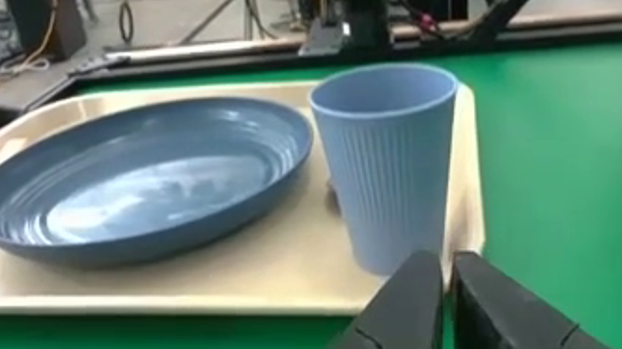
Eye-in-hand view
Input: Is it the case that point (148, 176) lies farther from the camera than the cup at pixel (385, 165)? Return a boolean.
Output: True
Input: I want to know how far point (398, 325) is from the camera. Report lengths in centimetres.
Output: Maybe 7.4 cm.
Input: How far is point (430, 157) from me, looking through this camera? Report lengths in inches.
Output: Around 11.5 in.
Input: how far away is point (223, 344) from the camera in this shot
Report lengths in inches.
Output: 13.0 in from the camera.
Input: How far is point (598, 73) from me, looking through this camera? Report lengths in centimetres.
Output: It's about 55.7 cm away.
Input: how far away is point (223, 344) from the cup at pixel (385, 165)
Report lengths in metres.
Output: About 0.131 m, straight-line.
